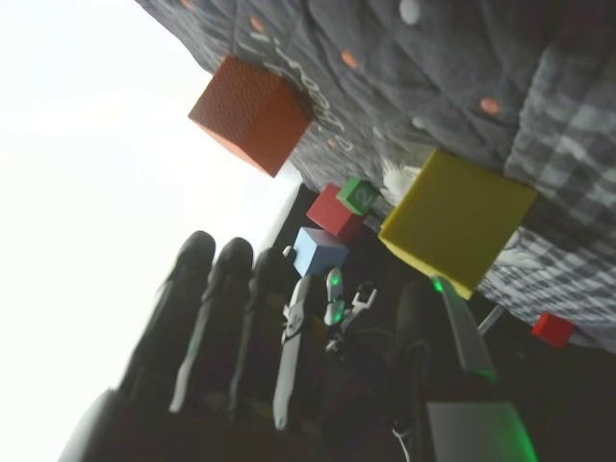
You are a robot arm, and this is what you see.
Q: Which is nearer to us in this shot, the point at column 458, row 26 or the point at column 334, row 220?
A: The point at column 458, row 26
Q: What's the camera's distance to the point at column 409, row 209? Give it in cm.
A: 14.1 cm
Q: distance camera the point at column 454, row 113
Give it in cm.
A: 10.7 cm
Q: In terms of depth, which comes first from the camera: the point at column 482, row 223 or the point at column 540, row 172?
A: The point at column 540, row 172
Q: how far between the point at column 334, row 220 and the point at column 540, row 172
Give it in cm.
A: 28.5 cm
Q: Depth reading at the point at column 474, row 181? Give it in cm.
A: 13.1 cm
